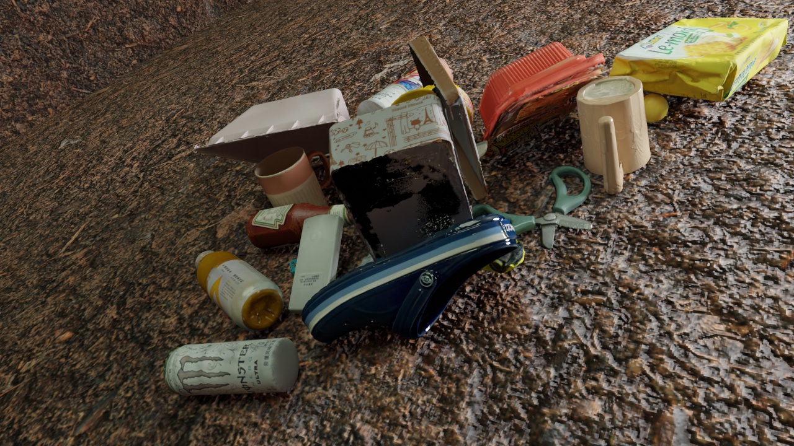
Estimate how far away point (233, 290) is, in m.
0.73
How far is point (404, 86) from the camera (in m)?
1.00
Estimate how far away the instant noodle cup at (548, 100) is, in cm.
80.7
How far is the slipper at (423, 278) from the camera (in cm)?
62.0
